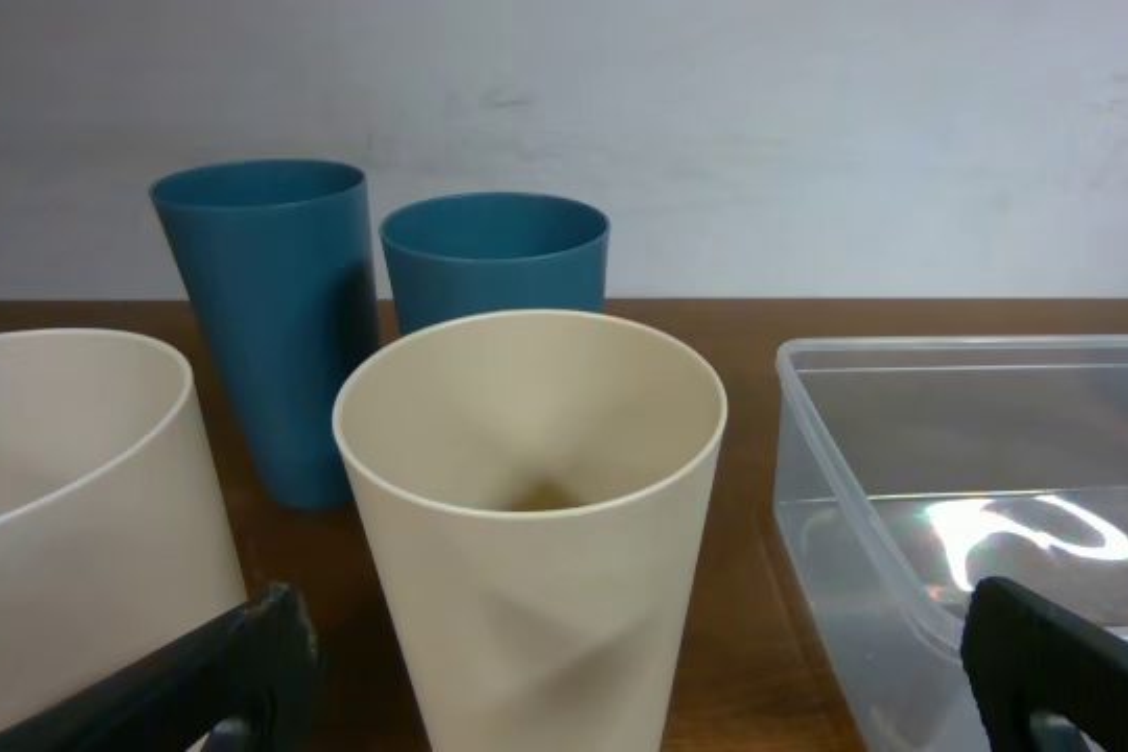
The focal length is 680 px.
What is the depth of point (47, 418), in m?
0.217
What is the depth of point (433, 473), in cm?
19.8
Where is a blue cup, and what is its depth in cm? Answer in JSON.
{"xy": [266, 226], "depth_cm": 27.9}
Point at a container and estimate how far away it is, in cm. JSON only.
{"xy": [1037, 460], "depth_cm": 38.7}
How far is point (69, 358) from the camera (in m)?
0.212
